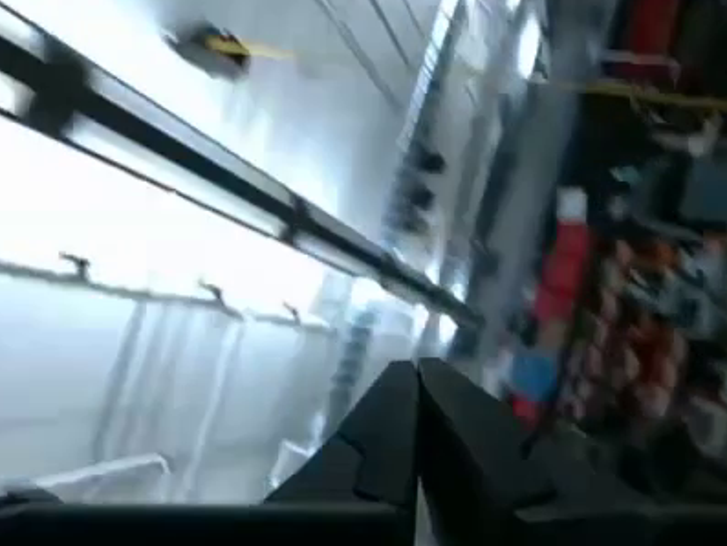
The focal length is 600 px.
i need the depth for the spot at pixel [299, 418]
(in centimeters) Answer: 483
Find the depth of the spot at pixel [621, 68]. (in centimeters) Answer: 484
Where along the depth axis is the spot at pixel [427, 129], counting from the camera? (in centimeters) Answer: 496
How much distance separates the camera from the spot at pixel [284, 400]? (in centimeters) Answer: 461
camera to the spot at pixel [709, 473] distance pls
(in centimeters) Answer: 52
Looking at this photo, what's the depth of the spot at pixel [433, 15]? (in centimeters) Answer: 465
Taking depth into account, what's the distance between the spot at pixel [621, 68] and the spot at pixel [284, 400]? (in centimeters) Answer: 378
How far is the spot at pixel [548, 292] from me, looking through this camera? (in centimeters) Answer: 241
